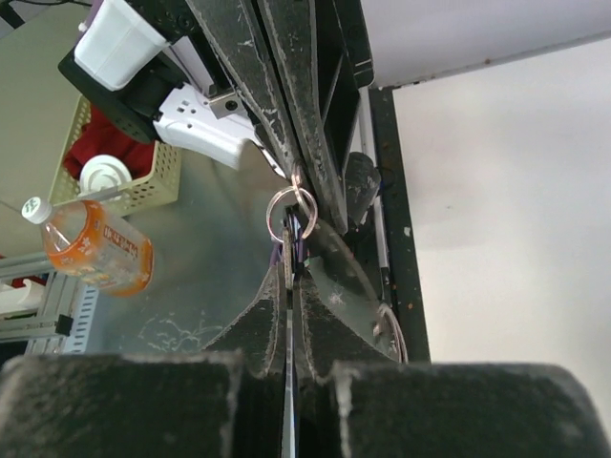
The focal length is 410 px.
> What distance is pixel [320, 145] from the camera at?
Around 13.4 cm.
> What distance is pixel [110, 78] from the camera at?
Around 39.9 cm.
> What distance is pixel [50, 274] from the camera at?
Around 71.8 cm.
> What distance is pixel [572, 202] from the camera at?
Around 49.6 cm.
> What distance is pixel [600, 283] from the camera at?
Around 44.7 cm.
> What distance is pixel [387, 303] from the camera at?
Around 50.5 cm.
